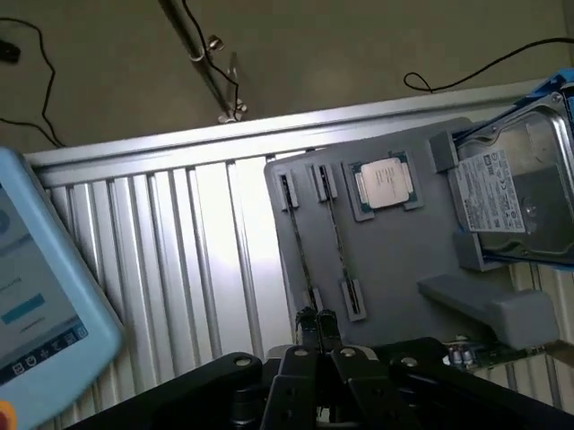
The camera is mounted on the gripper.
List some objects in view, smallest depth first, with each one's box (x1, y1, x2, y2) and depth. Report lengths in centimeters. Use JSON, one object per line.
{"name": "silver hard drive", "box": [448, 93, 574, 265], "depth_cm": 23.9}
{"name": "light blue tablet", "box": [0, 148, 122, 429], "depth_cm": 29.7}
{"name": "CPU processor", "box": [350, 151, 419, 213], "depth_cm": 31.9}
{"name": "gray plastic tray", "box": [265, 118, 512, 345], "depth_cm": 32.9}
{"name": "metal rod", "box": [159, 0, 231, 117], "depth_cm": 60.3}

